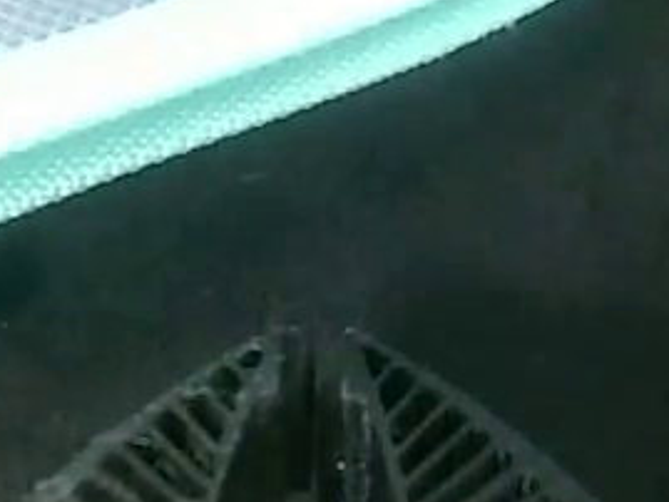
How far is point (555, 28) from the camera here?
0.509 ft

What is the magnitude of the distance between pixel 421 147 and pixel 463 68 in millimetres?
13

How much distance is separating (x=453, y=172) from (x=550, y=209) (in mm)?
14

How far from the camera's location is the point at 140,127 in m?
0.14

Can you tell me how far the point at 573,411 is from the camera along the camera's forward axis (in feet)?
0.50

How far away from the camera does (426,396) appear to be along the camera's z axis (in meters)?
0.12

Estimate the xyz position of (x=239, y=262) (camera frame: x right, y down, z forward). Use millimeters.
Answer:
(-13, 2, 156)

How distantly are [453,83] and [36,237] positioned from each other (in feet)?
0.20

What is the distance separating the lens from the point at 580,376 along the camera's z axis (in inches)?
5.98

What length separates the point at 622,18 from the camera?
15.5cm

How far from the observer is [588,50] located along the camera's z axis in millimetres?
155

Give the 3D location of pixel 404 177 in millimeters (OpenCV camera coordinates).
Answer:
(10, -10, 155)

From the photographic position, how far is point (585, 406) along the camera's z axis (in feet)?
0.50

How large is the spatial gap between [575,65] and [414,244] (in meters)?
0.03

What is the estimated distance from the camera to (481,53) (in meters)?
0.15

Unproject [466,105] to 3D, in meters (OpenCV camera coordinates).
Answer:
(0.018, -0.020, 0.155)
